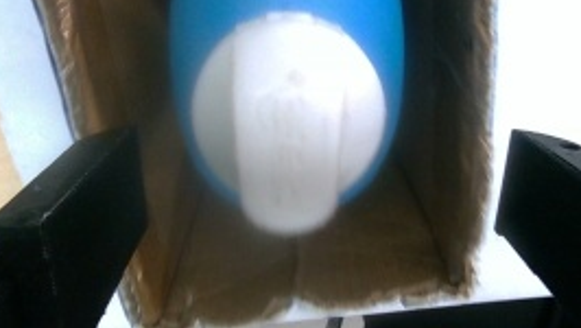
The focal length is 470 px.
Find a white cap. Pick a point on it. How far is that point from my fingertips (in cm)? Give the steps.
Where the fingertips would meet: pixel (318, 165), depth ≈ 11.2 cm
White cap: pixel (289, 116), depth ≈ 7.8 cm
Ahead = object depth - fingertip depth = 7.8 - 11.2 = -3.4 cm
Right of the fingertips ≈ -0.8 cm
Down from the fingertips ≈ -1.0 cm
Straight-line distance = sqrt(ahead^2 + right^2 + down^2) = sqrt((-3.4)^2 + (-0.8)^2 + (-1.0)^2) = 3.6 cm
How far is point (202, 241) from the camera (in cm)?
15.7
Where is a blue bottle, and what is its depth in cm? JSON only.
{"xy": [287, 29], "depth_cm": 8.1}
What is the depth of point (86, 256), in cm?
7.7
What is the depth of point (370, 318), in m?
0.52
